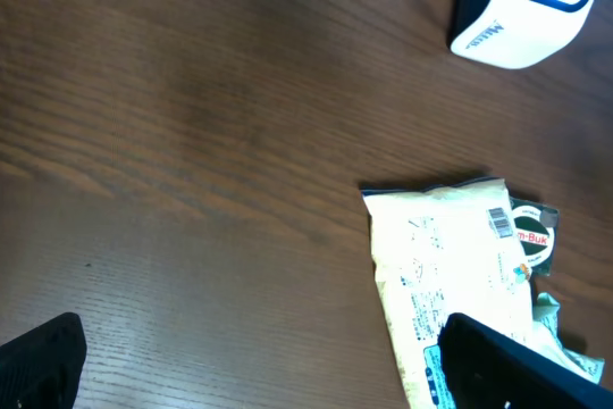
Q: How far from the tips of my gripper is the green packet? Reply in plain English.
A: Distance from the fingertips to the green packet: 346 millimeters.
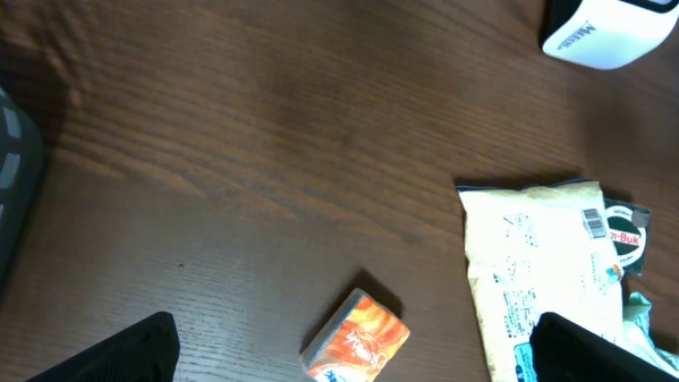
Q: How far from the tips of my gripper is the white scanner? Reply in plain English.
A: Distance from the fingertips to the white scanner: 342 millimeters.
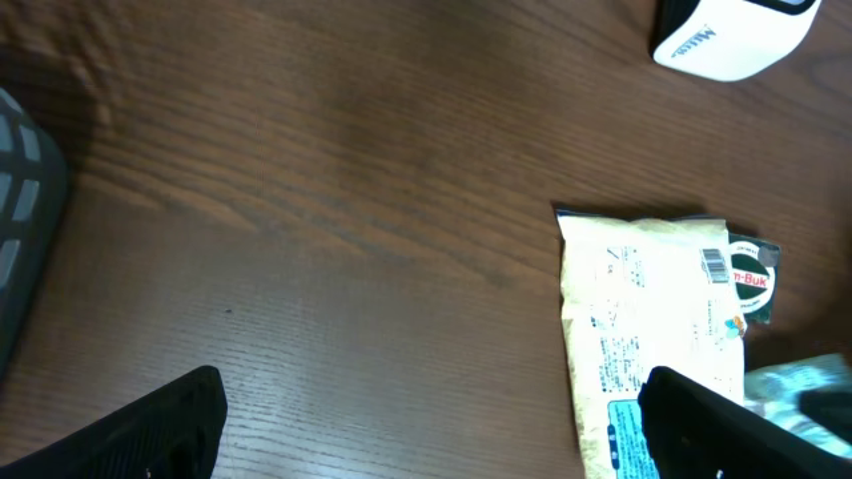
Q: How far from the tips of my gripper is the green packet? Reply in plain English.
A: Distance from the fingertips to the green packet: 344 millimeters.
